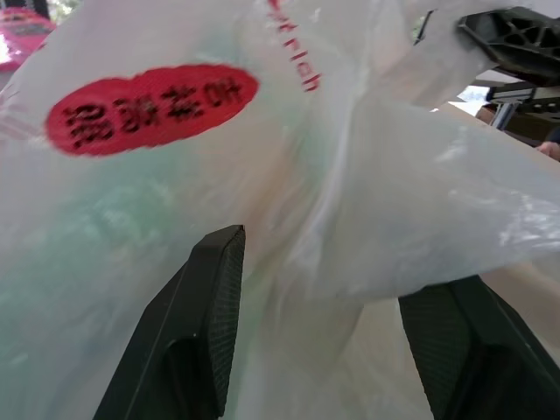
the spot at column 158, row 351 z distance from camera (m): 0.060
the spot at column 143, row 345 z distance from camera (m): 0.063
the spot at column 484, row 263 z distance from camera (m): 0.070
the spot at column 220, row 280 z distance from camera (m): 0.070
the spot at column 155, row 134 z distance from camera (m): 0.099
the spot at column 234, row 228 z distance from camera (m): 0.086
